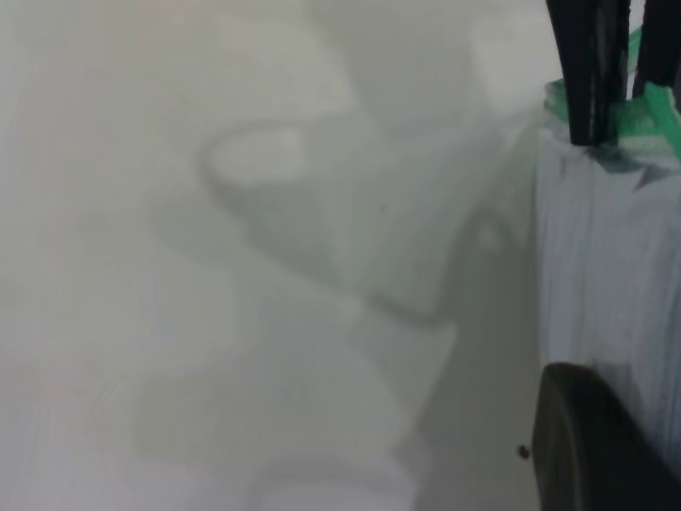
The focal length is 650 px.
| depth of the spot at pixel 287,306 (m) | 0.259 |
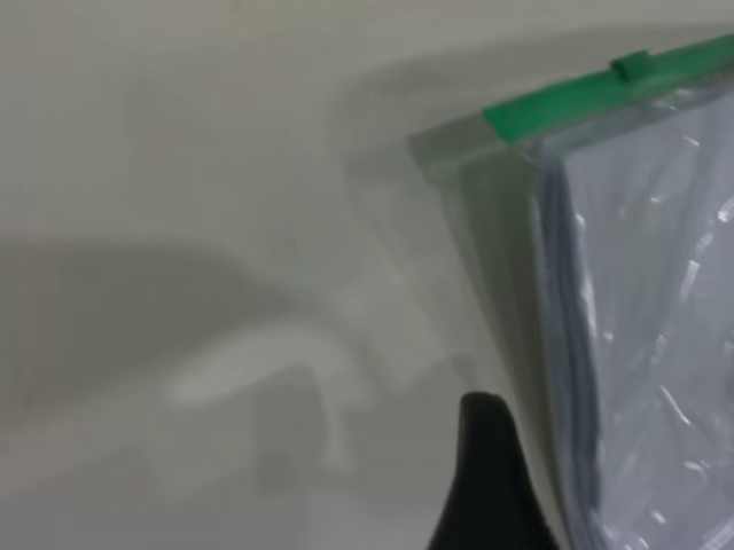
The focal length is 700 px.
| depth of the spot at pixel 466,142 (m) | 0.220 |
